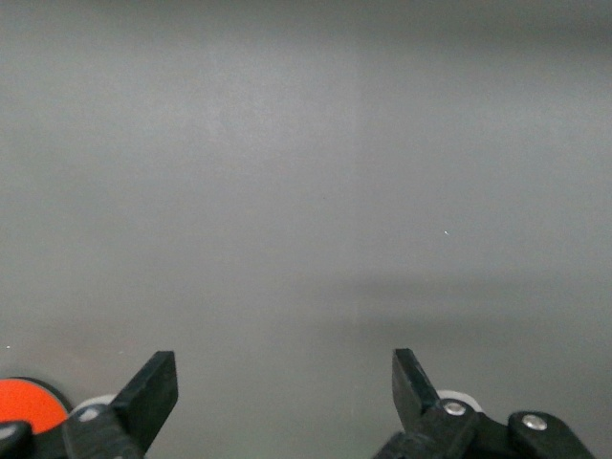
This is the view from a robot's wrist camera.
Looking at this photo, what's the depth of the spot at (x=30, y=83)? approx. 0.54 m
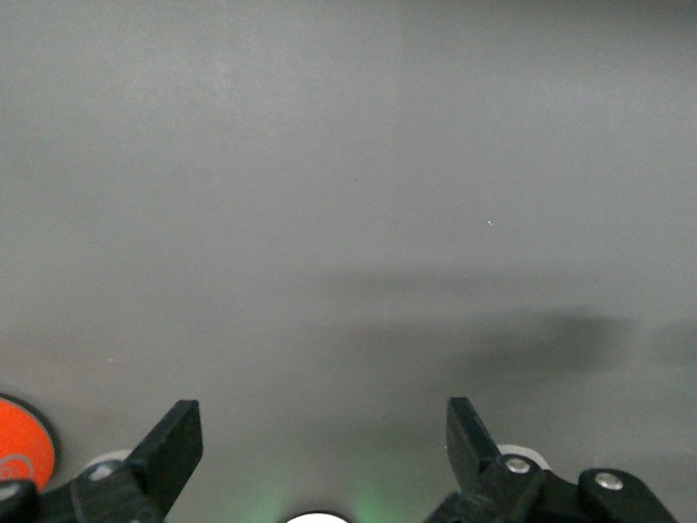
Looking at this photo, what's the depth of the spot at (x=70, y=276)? approx. 0.54 m
